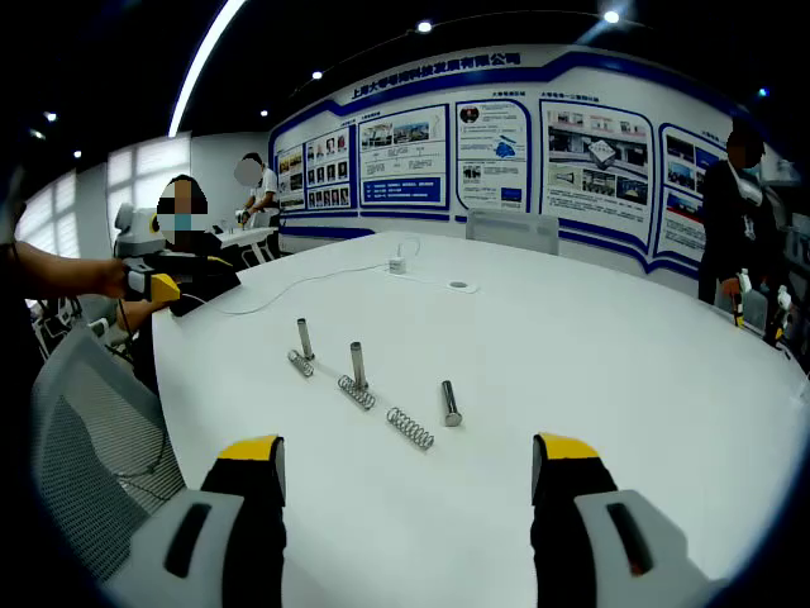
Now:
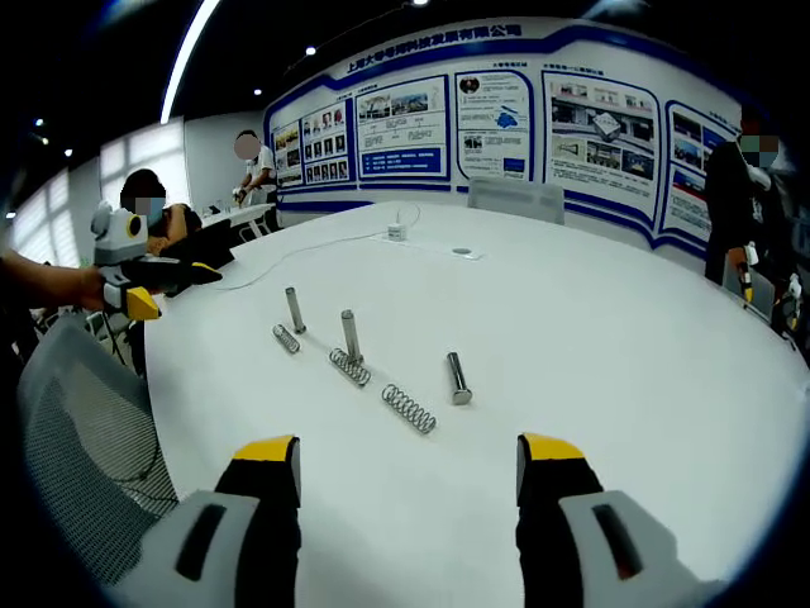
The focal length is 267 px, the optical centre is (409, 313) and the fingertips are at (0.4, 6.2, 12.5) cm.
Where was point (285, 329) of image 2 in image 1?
[299, 355]
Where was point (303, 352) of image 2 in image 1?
[314, 377]
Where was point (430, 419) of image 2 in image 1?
[429, 437]
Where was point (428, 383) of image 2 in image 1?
[425, 406]
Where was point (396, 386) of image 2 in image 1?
[399, 409]
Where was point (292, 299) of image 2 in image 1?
[303, 329]
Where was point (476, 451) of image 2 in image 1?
[468, 466]
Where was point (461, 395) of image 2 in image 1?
[452, 418]
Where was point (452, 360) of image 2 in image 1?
[446, 387]
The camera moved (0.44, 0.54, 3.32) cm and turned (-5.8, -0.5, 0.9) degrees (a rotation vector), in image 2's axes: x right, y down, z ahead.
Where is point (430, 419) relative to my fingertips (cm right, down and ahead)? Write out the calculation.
Same point in image 1: (429, 437)
Lens distortion: too large to triangulate
Estimated depth: about 19.3 cm
Right of the camera: about 1.6 cm
Down from the camera: about 8.1 cm
Offset = (right, down, depth) - fingertips = (1.6, 8.1, 19.3) - (0.4, 6.2, 12.5) = (1.2, 1.9, 6.8) cm
Would the fingertips close on that exact spot? no
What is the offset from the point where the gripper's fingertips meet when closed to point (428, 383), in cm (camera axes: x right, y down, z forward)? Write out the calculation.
Same point in image 1: (425, 406)
Lens distortion: small
With the camera's turn undone = (425, 406) rotated by (5.8, 0.5, -0.9) degrees = (428, 376)
Disparity in y = 376 - 383 = -7 px, too small to triangulate
Estimated depth: about 23.8 cm
Right of the camera = (x - centre x) * depth / focal length = (428 - 409) * 23.8 / 267 = 1.7 cm
Down from the camera = (y - centre y) * depth / focal length = (383 - 313) * 23.8 / 267 = 6.2 cm
Offset = (right, down, depth) - fingertips = (1.7, 6.2, 23.8) - (0.4, 6.2, 12.5) = (1.3, 0.0, 11.3) cm
Would the fingertips close on that exact spot? no
